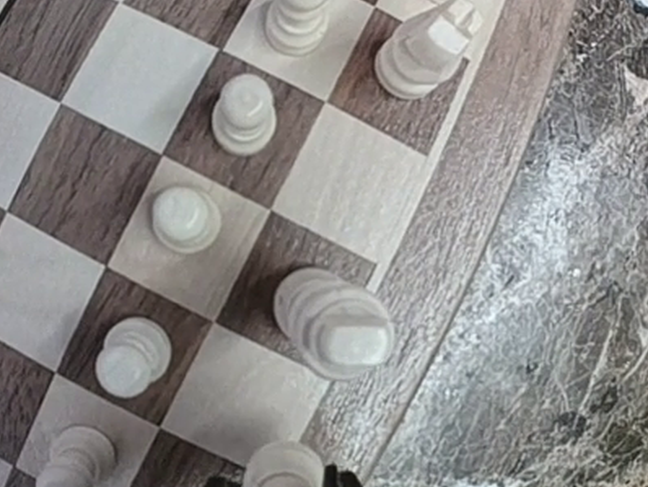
In terms of distance to the camera, which is greater: pixel column 562, row 95 or pixel column 111, row 336? pixel column 562, row 95
What is the distance between the camera and pixel column 411, row 440? [inches] 6.6 inches
From where the camera stands, is pixel column 201, row 254 or pixel column 643, row 336 closer? pixel column 201, row 254
Hey, which is nearer the camera, pixel column 236, row 69 or pixel column 459, row 8? pixel column 459, row 8
Not the pixel distance, the real one: how far is pixel column 411, row 440 from pixel column 562, row 95? [inches] 4.9 inches
